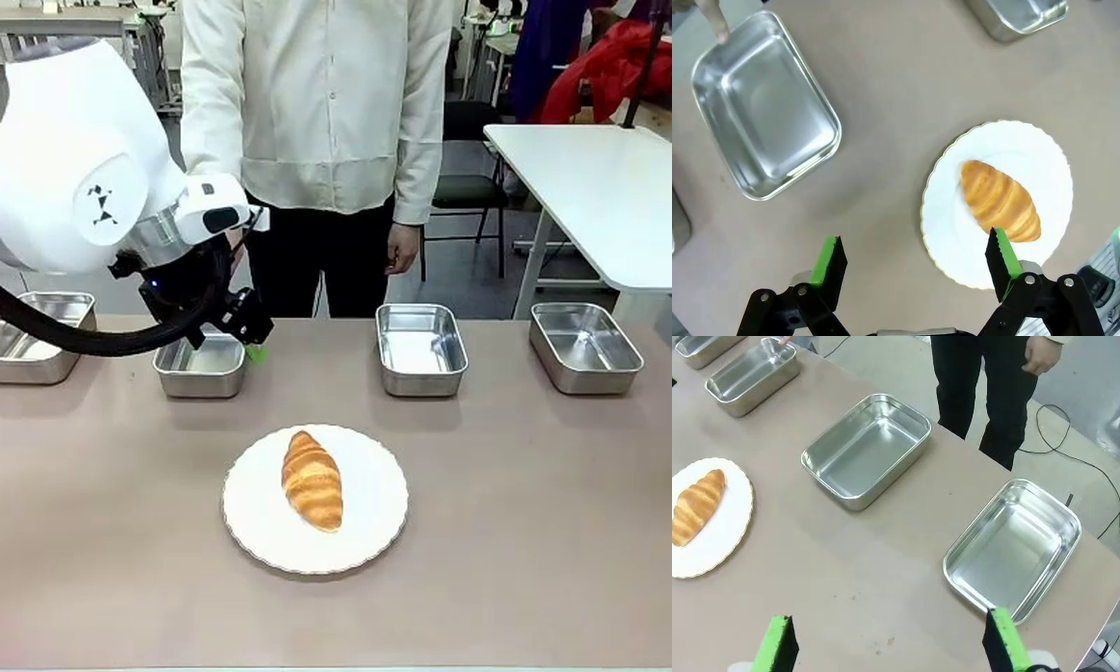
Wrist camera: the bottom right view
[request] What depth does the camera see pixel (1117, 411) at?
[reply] Looks like 175.7 cm.
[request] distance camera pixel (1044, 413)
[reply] 176.5 cm, roughly.
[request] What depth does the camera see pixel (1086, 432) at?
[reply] Its depth is about 169.5 cm.
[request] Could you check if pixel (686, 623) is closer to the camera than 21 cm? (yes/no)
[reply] No.
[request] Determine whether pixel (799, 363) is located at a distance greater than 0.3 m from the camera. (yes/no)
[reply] Yes.
